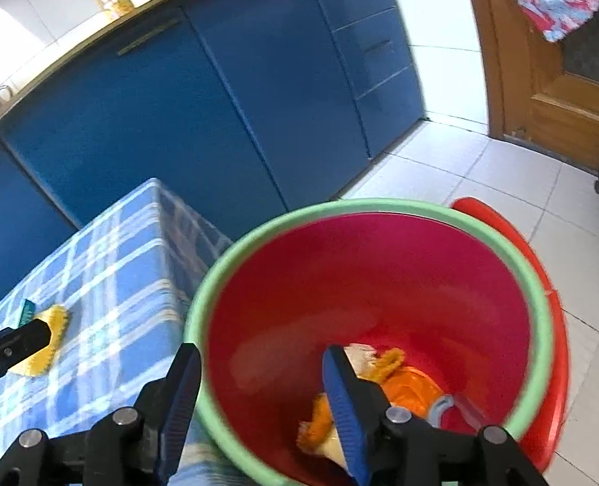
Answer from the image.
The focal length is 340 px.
Prompt: How much distance separates the camera from the spot at pixel x=383, y=441? Use a full sentence.
Response: The range from the camera to the spot at pixel x=383, y=441 is 2.8 inches.

Prompt: how far is it the spot at pixel x=44, y=35 to the spot at pixel x=5, y=430
Use a full sentence.
Response: The real-world distance between the spot at pixel x=44, y=35 and the spot at pixel x=5, y=430 is approximately 45.5 inches.

Prompt: From the camera, how far is the spot at pixel x=44, y=35? Use a full sentence.
Response: The distance from the camera to the spot at pixel x=44, y=35 is 27.4 inches.

Prompt: The spot at pixel x=5, y=430 and the spot at pixel x=59, y=34: which one is nearer to the camera? Use a full sentence.
Response: From the camera's viewpoint, the closer of the spot at pixel x=5, y=430 and the spot at pixel x=59, y=34 is the spot at pixel x=5, y=430.

Prompt: quick check: the spot at pixel x=188, y=209 or the spot at pixel x=29, y=318 closer to cam? Use a full sentence.
Response: Looking at the spot at pixel x=188, y=209 and the spot at pixel x=29, y=318, the camera sits closer to the spot at pixel x=29, y=318.

Prompt: What's the camera depth reading for the spot at pixel x=292, y=254? Use a full sentence.
Response: Measured from the camera, the spot at pixel x=292, y=254 is 11.7 inches away.

